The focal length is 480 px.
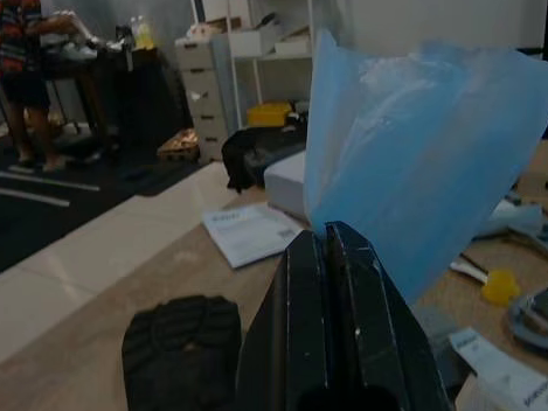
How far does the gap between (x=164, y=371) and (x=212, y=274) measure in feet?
0.52

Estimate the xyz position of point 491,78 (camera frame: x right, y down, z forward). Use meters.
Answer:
(0.059, -0.034, 0.124)

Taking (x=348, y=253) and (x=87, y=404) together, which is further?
(x=87, y=404)

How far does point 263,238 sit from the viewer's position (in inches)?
21.56

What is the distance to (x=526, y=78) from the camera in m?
0.12

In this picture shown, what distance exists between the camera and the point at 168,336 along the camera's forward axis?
387 mm

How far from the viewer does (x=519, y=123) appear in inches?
4.79

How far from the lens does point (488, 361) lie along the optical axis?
0.31 meters

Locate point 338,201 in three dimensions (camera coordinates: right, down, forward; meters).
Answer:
(0.017, -0.001, 0.123)

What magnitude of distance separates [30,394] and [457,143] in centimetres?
40.1

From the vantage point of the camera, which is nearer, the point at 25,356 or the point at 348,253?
the point at 348,253

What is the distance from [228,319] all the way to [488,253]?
0.866 ft

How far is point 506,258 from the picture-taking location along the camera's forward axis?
1.490 feet

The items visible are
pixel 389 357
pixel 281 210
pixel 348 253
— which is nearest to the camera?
pixel 389 357

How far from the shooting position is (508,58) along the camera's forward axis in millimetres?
123

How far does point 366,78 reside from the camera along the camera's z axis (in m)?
0.13

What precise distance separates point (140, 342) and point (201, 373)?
0.07 metres

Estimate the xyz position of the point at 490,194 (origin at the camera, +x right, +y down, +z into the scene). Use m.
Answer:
(0.058, -0.003, 0.124)

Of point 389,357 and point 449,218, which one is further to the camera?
point 449,218

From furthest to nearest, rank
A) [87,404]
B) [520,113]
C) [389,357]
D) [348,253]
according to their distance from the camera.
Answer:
[87,404] > [520,113] > [348,253] > [389,357]

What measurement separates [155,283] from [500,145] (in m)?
0.44

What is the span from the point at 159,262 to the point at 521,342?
0.37m

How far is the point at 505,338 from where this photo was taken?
0.36 m
